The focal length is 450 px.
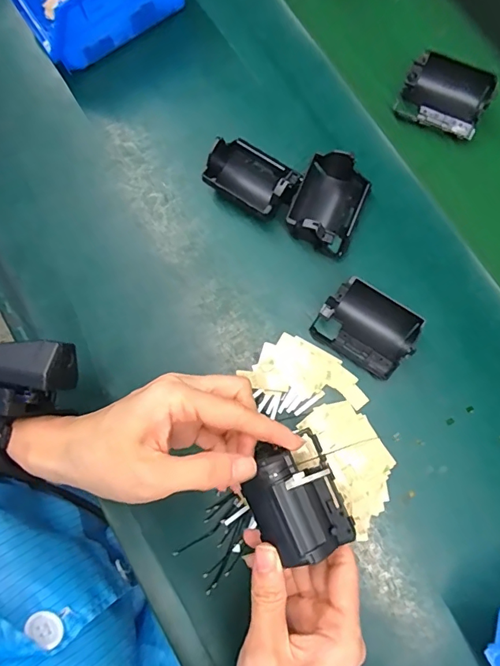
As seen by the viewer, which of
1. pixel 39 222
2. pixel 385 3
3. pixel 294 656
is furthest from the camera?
pixel 385 3

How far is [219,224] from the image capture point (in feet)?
1.26

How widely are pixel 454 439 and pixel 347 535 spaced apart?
0.13 meters

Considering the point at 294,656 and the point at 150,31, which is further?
the point at 150,31

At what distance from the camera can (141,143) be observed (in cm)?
39.6

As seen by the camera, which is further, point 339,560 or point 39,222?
point 39,222

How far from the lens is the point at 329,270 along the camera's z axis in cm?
36.6

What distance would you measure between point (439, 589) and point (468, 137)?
1.208 ft

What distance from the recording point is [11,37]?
433mm

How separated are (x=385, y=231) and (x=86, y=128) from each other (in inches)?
11.15

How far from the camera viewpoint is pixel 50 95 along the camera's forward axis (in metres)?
0.42

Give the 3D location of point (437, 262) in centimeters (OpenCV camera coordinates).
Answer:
(15.3, -5.7, 36.4)

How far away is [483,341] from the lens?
352 millimetres

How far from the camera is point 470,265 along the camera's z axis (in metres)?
0.36

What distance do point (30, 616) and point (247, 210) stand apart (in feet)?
1.02

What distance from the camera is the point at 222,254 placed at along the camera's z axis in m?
0.38

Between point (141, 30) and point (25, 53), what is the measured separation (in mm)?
117

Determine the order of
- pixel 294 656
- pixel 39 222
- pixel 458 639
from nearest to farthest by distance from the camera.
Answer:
pixel 294 656 → pixel 458 639 → pixel 39 222

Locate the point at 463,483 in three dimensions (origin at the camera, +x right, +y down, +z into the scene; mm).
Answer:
(160, 113, 334)

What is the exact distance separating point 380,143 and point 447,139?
70 millimetres

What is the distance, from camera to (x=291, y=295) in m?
0.36

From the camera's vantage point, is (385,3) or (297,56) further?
(385,3)

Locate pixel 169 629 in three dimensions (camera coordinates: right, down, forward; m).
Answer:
(-0.060, 0.219, 0.330)
